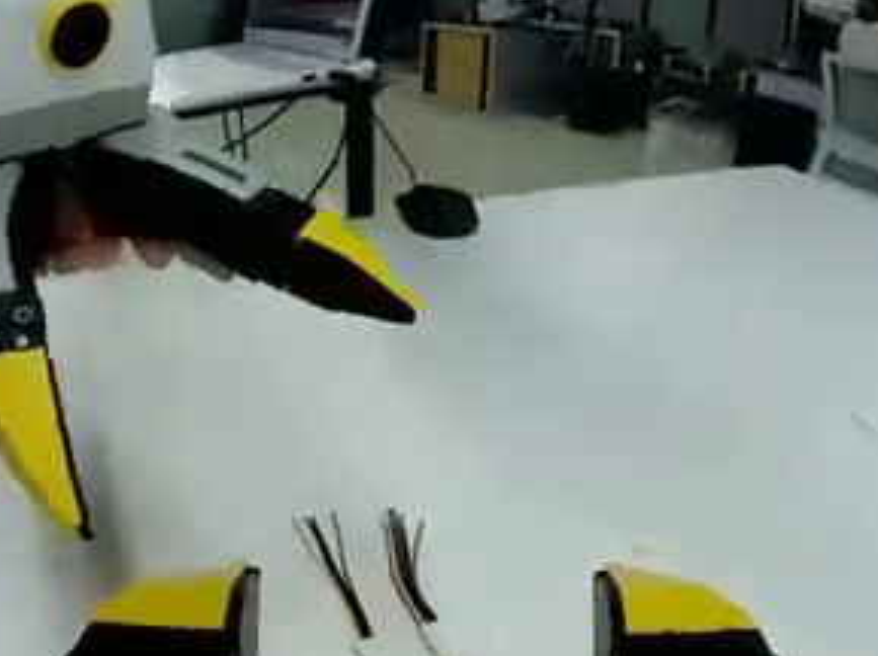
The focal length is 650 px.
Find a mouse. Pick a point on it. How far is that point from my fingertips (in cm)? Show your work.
Where the fingertips would meet: at (463, 560), depth ~ 12.8 cm
Mouse: at (439, 211), depth ~ 60.3 cm
Forward = object depth - fingertip depth = 60.3 - 12.8 = 47.5 cm
Right of the fingertips ~ 1.6 cm
Down from the fingertips ~ -13.7 cm
Straight-line distance = sqrt(forward**2 + right**2 + down**2) = sqrt(47.5**2 + 1.6**2 + (-13.7)**2) = 49.5 cm
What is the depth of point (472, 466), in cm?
32.0
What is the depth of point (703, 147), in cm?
400.0
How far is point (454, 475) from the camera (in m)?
0.314
